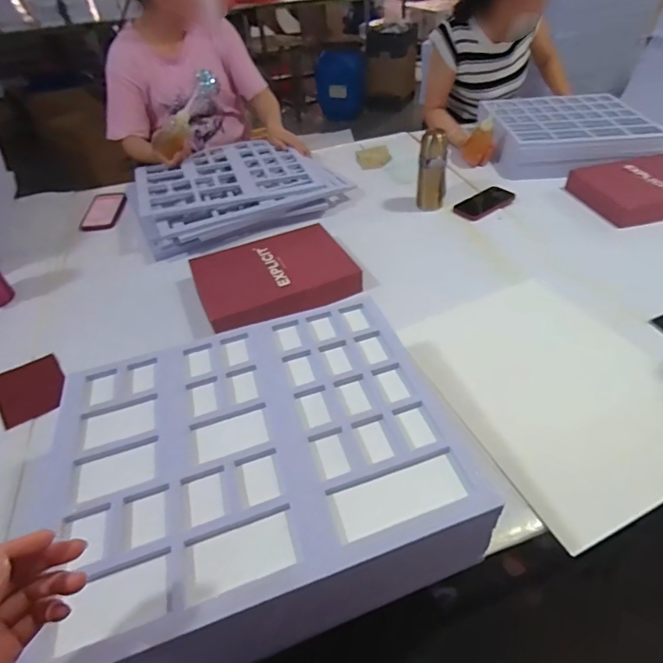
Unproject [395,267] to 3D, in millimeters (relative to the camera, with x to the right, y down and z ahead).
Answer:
(141, -141, 956)

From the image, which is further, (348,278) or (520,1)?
(520,1)

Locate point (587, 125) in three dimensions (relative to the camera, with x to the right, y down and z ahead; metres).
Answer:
(0.750, -0.602, 1.226)

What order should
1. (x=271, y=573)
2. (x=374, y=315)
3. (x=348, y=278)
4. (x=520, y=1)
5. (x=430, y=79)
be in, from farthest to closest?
(x=430, y=79), (x=520, y=1), (x=348, y=278), (x=374, y=315), (x=271, y=573)

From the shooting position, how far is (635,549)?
101.9 cm

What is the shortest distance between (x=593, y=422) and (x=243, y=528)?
53.0cm

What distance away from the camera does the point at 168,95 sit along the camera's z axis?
55.72 inches

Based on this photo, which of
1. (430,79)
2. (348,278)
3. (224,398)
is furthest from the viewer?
(430,79)

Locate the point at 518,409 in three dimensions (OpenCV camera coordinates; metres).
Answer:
(0.301, 0.123, 0.708)

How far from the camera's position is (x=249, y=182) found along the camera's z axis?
1.135m

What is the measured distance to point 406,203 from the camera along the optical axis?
1119 mm

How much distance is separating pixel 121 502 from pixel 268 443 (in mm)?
154

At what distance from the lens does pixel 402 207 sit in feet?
3.670

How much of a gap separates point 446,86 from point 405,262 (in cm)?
85.7

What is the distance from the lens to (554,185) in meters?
1.189

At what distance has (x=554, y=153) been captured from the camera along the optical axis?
3.926 feet

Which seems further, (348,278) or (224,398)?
(348,278)

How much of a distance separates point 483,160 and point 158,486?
3.981ft

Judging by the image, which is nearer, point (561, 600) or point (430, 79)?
point (561, 600)

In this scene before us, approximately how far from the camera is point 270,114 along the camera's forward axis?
1412mm

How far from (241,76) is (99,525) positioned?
150.1 cm

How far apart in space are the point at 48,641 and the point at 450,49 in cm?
161.6

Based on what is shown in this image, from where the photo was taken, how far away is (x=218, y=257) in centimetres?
93.7
